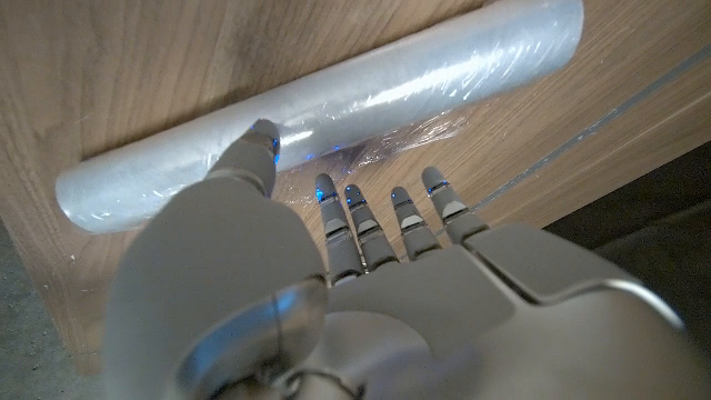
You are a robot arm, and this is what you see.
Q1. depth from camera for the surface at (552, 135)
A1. Approximately 277 mm.

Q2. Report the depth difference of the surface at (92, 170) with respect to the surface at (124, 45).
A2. Approximately 28 mm.

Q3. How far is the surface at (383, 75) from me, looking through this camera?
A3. Approximately 145 mm.

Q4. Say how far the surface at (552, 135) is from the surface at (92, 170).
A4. Approximately 414 mm.

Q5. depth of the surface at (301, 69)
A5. Approximately 162 mm.

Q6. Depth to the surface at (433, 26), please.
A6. Approximately 151 mm.

